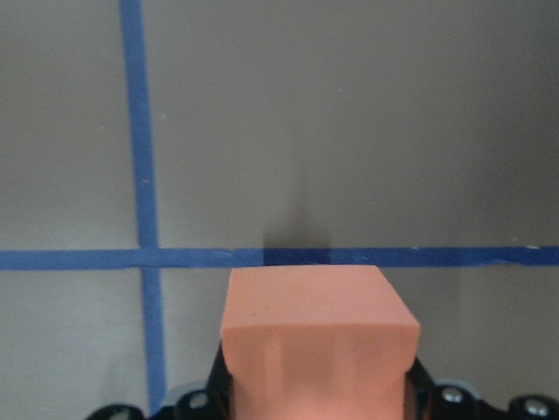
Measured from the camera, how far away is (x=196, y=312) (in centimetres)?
20.3

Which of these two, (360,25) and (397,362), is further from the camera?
(360,25)

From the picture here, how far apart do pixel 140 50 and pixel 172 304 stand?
122 mm

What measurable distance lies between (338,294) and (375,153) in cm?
7.8

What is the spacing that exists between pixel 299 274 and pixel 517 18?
5.97 inches

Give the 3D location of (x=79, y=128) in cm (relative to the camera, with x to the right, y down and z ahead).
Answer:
(-9.5, -3.9, 19.2)

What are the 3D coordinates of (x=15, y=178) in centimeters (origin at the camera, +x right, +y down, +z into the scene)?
(-12.8, -1.6, 19.5)

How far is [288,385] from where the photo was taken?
0.123m

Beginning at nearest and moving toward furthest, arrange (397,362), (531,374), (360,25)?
(397,362) < (360,25) < (531,374)

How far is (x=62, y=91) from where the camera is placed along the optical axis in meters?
0.190

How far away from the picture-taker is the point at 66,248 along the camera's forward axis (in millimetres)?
199

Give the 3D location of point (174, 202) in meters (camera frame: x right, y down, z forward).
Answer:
(-0.051, -0.004, 0.196)

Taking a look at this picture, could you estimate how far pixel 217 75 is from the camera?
0.188m

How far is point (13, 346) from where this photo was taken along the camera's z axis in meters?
0.206

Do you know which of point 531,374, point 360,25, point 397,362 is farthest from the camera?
point 531,374

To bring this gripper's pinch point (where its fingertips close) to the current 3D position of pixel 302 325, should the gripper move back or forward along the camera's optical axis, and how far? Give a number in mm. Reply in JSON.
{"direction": "back", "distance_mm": 39}

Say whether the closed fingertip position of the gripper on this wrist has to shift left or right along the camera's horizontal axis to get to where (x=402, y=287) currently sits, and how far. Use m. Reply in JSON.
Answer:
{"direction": "right", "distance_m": 0.048}

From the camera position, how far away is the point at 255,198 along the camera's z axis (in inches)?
7.67

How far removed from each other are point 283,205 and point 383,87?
2.82 inches

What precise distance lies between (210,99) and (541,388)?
219mm

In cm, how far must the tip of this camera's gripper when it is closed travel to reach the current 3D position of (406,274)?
6.8

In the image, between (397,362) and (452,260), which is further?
(452,260)

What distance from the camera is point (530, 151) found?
19.0cm

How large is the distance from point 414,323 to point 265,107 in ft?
0.377

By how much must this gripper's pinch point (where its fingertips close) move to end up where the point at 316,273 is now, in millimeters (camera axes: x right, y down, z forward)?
(2, -33, 4)

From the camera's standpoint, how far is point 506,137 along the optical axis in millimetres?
190
